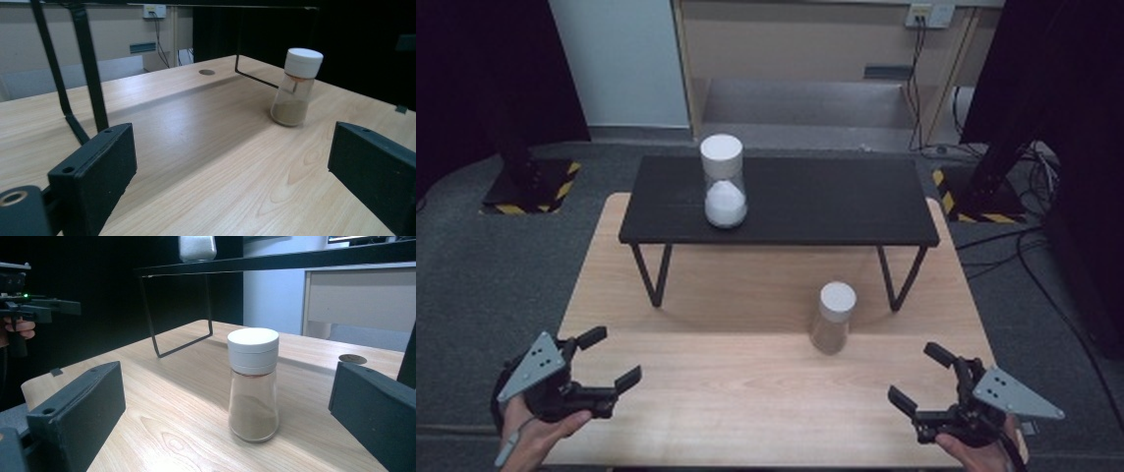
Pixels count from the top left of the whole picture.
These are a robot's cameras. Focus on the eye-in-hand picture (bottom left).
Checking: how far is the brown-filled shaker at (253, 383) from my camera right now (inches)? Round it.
Approximately 11in.
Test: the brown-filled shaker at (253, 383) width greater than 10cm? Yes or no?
no
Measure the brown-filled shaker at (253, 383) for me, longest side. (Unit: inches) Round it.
It's about 7in long.
